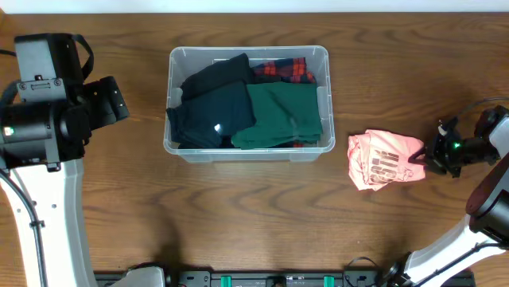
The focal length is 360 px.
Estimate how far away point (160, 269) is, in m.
0.683
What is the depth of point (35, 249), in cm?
35.8
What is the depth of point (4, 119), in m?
0.352
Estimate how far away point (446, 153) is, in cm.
80.1
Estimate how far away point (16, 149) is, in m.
0.351
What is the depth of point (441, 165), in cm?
81.7
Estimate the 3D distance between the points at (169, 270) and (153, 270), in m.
0.061
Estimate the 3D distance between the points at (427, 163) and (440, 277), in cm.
28.6
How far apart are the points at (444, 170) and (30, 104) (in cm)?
82.3
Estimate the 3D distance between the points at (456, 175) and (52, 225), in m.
0.806
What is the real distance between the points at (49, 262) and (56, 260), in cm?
0.7
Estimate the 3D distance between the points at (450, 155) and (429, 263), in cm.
27.9
